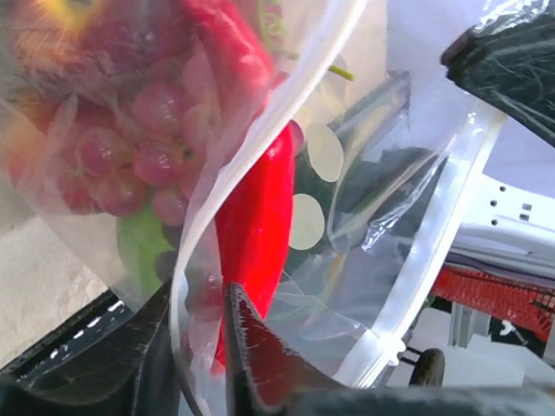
Say the depth of the spot at pixel (426, 219). Round it. Reply in plain English. Answer: The spot at pixel (426, 219) has a depth from the camera of 7 inches.
If I drew a straight line from the spot at pixel (477, 96) to the spot at pixel (230, 223), how long would it be? Round it. Reply in plain English. Answer: As the crow flies, the spot at pixel (477, 96) to the spot at pixel (230, 223) is 3 inches.
How much distance separates the camera from the spot at pixel (451, 288)? Round it. Reply in plain English. Answer: The camera is separated from the spot at pixel (451, 288) by 36 inches.
Report the depth value at the spot at pixel (496, 295). Round it. Reply in plain English. Answer: From where the picture was taken, the spot at pixel (496, 295) is about 34 inches away.
